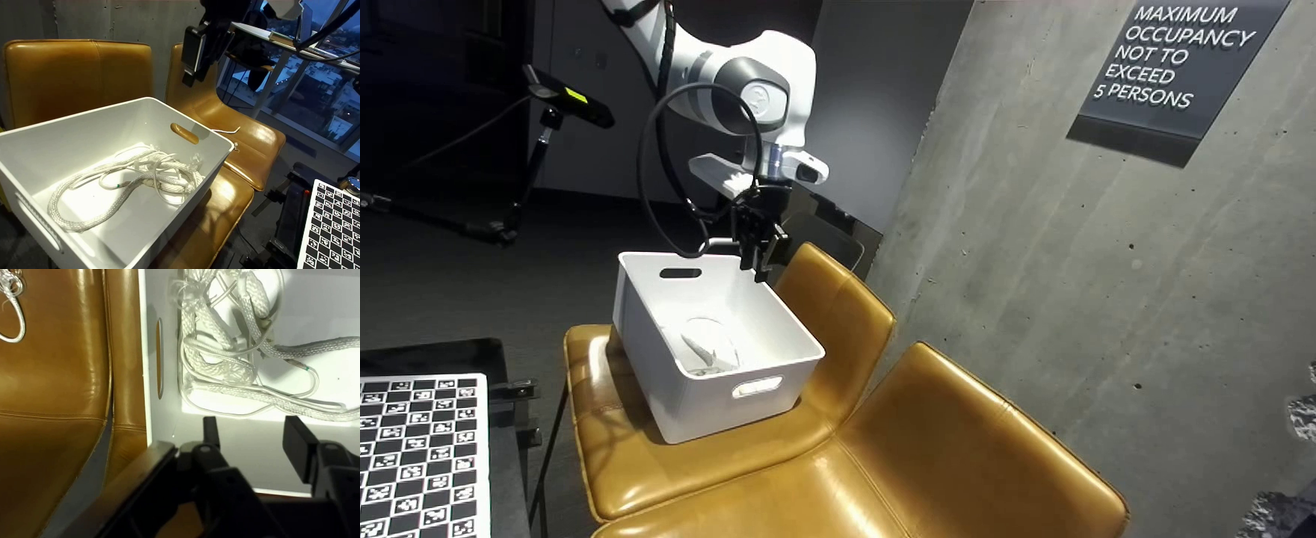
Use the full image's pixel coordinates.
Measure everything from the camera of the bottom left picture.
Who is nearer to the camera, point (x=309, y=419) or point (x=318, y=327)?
point (x=318, y=327)
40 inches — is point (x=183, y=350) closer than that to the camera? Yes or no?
yes
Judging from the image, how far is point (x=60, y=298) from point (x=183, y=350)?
7.3 inches
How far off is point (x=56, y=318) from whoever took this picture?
17.1 inches
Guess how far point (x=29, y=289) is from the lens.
16.6 inches
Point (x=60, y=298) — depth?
16.6 inches
